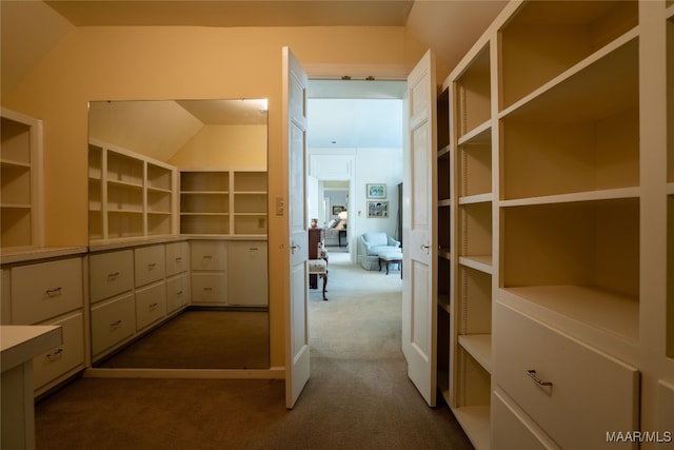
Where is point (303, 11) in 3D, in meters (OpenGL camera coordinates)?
(-0.23, 1.46, -1.90)

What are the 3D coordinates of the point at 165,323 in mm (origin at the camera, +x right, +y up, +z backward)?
(-1403, -803, -2277)

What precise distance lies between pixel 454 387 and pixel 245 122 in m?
2.18

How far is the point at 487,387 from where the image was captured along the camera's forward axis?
153cm

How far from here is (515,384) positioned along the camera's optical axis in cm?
101

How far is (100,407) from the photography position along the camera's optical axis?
1695mm

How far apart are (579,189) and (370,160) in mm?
5819

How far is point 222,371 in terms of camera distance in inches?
79.5

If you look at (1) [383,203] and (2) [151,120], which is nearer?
(2) [151,120]

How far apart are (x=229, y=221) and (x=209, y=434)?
53.4 inches

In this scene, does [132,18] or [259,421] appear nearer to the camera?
[259,421]

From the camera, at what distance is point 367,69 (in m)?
2.04

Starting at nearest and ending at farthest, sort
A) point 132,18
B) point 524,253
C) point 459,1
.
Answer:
1. point 524,253
2. point 459,1
3. point 132,18

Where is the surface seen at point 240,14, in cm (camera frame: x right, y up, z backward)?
(-67, 146, -192)

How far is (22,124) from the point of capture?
198 centimetres

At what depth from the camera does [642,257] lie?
612mm

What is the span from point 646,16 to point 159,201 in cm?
266

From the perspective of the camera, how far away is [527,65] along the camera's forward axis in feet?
3.84

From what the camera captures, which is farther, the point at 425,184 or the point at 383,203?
the point at 383,203

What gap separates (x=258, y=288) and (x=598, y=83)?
2.08 metres

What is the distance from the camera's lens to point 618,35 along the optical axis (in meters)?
1.06

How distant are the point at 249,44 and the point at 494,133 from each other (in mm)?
1827

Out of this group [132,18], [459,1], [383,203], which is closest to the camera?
[459,1]
